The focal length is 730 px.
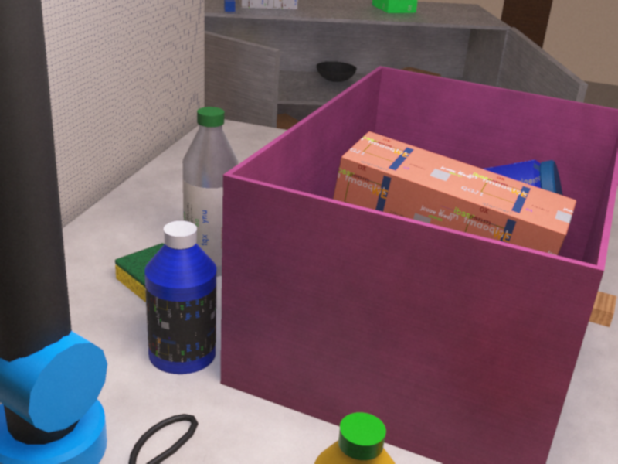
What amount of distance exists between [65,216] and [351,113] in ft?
1.364

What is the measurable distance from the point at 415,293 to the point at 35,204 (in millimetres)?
286

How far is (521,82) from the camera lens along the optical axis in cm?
154.4

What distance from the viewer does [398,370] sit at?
610 mm

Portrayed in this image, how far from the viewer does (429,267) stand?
558mm

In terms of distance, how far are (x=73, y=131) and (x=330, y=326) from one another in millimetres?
519

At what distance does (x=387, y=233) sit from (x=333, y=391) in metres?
0.171

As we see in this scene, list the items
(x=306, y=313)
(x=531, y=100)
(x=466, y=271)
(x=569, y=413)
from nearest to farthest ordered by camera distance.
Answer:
(x=466, y=271), (x=306, y=313), (x=569, y=413), (x=531, y=100)

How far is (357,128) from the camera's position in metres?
0.889

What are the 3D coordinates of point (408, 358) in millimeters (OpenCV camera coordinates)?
(82, 104, 601)

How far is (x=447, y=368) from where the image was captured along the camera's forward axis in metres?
0.589

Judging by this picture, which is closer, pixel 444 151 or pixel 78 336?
pixel 78 336

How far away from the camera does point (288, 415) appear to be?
672 mm

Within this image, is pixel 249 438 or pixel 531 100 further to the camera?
pixel 531 100

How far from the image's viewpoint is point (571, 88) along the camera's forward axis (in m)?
1.298

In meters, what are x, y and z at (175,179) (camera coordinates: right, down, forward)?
(-0.202, -0.080, 1.109)

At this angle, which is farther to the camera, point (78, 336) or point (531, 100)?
point (531, 100)

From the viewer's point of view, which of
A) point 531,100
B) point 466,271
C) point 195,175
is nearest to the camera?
point 466,271

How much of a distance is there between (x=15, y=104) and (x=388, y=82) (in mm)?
565

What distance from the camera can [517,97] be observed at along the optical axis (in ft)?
2.853

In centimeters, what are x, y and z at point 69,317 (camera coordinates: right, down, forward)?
(-18.2, 6.5, 55.5)

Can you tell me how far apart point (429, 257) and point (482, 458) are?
188 mm

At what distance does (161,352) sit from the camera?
704mm
